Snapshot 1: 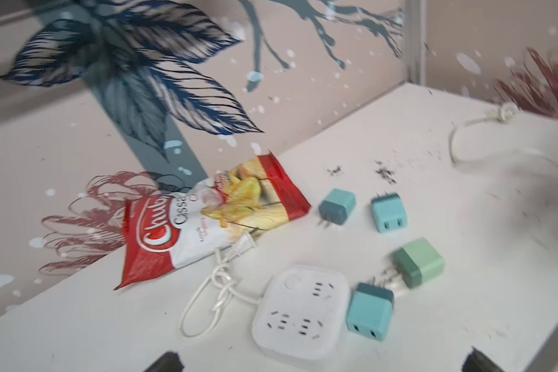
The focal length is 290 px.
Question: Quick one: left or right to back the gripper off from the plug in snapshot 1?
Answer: left

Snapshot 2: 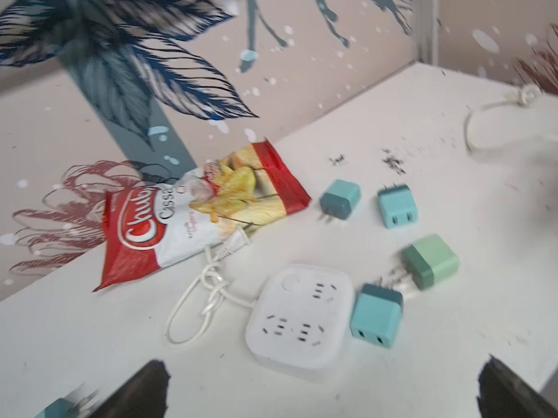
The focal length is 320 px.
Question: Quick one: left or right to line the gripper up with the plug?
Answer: right

